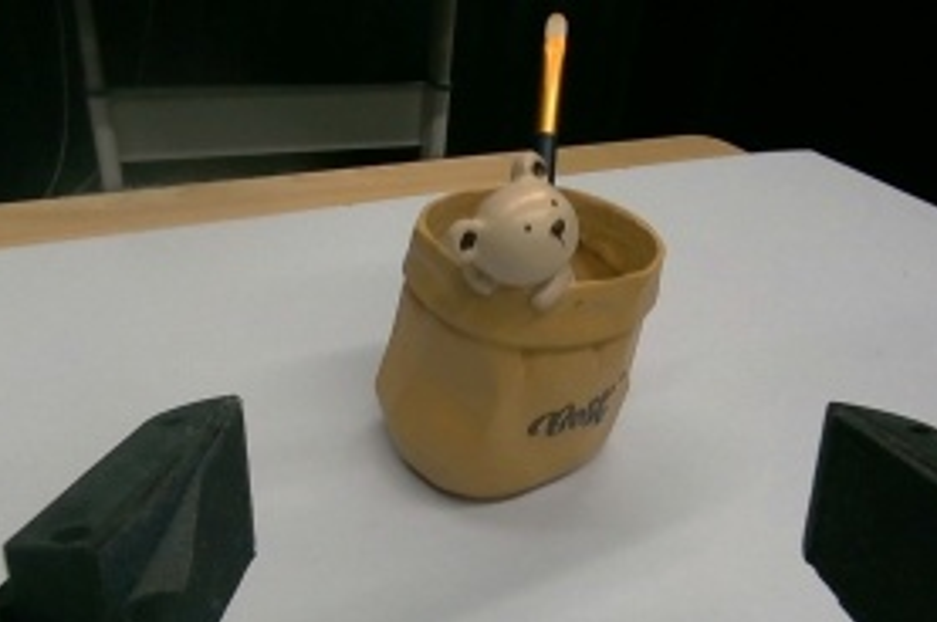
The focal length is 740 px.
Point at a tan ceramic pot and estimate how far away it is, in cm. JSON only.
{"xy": [502, 376], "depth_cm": 20.5}
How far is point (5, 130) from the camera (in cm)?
147.8
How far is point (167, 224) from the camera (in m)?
0.410
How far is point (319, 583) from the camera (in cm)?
20.5
